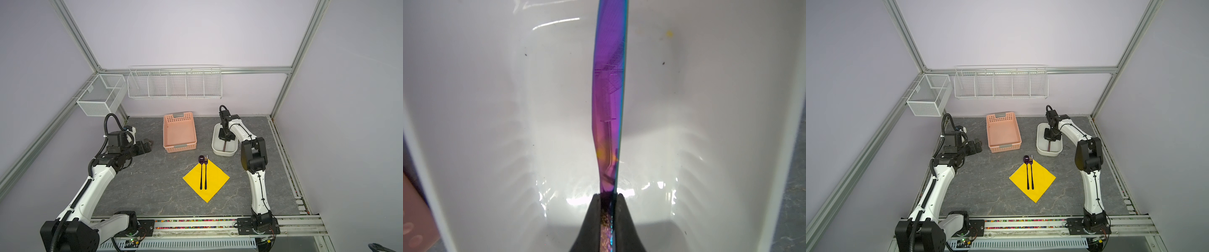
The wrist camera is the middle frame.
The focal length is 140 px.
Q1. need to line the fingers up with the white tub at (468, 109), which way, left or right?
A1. Left

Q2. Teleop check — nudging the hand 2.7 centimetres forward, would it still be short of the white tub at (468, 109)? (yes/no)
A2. No

